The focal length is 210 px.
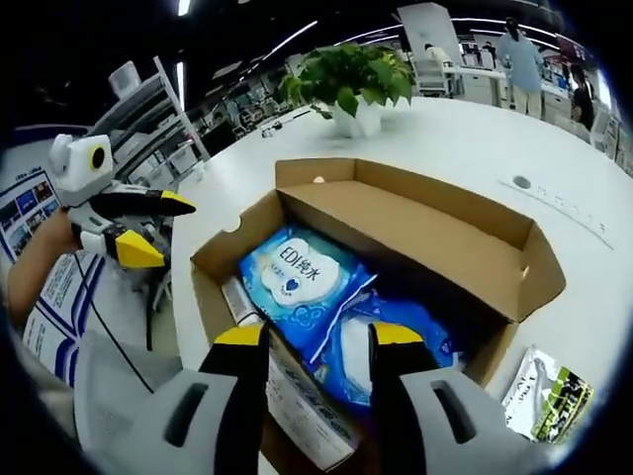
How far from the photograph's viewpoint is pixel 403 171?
0.899 feet

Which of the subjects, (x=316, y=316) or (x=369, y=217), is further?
(x=369, y=217)

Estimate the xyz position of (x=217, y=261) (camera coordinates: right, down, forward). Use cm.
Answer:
(-13.6, 3.8, 25.8)

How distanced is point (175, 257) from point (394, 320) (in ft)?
1.74

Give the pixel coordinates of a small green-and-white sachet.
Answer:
(545, 391)

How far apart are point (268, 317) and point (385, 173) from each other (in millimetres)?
257

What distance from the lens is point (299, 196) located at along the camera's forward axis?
24.2 centimetres

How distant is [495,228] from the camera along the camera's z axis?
0.18 metres

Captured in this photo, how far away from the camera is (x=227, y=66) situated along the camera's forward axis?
4.10 meters

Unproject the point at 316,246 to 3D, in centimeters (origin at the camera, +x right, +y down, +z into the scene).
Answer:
(-0.1, 1.5, 23.8)

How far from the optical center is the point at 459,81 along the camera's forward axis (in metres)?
1.82

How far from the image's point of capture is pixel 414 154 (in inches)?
15.41

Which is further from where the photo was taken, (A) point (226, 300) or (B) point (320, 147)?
(B) point (320, 147)

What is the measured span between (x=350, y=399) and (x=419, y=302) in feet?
0.29

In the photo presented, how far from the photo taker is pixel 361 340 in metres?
0.14

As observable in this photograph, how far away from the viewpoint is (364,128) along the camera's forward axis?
531mm

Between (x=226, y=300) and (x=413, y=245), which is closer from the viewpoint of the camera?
(x=413, y=245)

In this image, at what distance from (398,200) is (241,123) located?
589.0cm
